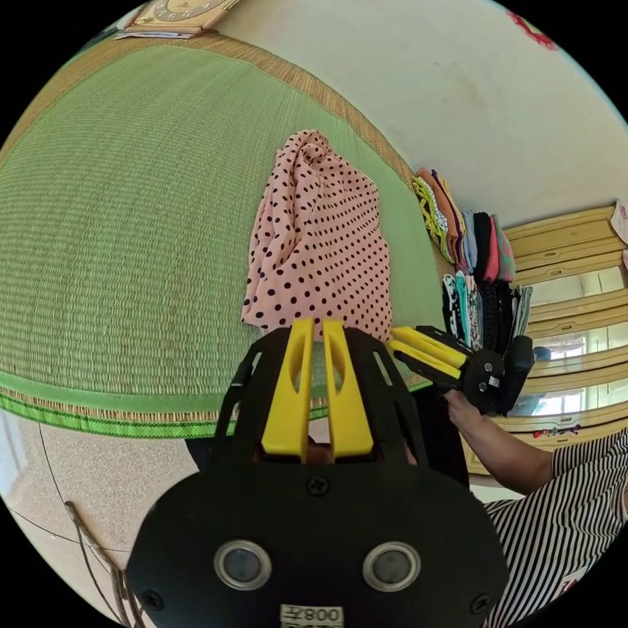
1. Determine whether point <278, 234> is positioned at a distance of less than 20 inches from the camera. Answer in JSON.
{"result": true}
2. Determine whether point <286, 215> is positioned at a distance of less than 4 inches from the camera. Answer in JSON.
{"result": false}
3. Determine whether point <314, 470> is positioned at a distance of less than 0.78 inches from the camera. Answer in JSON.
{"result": false}
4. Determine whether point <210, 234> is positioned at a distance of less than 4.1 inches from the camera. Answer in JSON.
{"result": false}
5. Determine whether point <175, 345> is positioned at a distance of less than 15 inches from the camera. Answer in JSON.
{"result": true}
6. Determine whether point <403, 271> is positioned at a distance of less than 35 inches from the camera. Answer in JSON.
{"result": true}
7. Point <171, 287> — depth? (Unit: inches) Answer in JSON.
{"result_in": 7.1}
